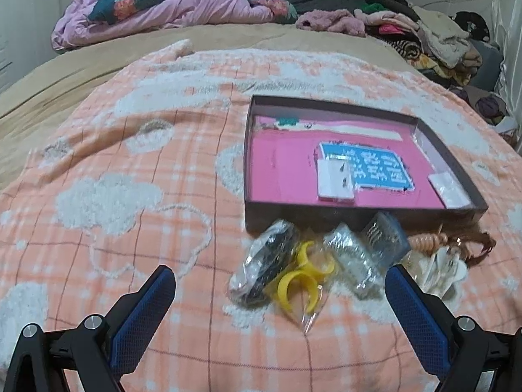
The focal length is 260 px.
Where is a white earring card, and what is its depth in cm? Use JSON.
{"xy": [336, 182], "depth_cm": 28.8}
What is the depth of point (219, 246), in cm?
22.8
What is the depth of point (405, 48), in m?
1.33
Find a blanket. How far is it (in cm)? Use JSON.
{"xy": [111, 191], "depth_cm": 25.6}
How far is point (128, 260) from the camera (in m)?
0.20
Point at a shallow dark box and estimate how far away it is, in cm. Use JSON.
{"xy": [363, 214], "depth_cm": 23.2}
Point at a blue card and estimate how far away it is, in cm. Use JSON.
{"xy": [376, 172], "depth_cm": 32.5}
